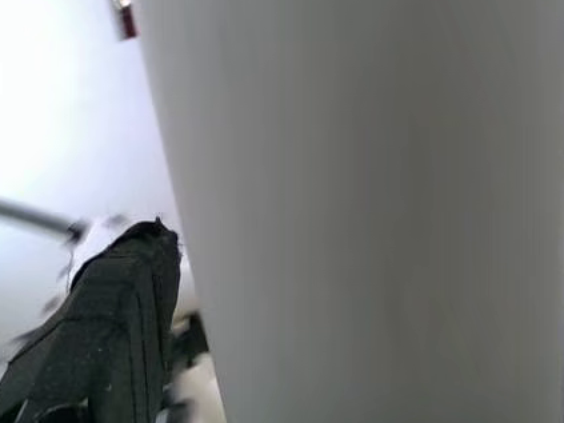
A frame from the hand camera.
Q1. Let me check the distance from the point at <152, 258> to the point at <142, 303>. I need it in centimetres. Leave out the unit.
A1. 1.3

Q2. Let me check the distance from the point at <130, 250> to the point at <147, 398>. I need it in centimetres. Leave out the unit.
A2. 2.3

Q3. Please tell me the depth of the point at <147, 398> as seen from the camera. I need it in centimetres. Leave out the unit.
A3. 7.3

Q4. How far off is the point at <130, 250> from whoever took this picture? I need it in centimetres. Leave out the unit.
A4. 8.4

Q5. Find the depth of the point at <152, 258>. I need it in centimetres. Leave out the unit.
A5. 8.0

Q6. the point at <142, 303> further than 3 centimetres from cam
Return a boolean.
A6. true

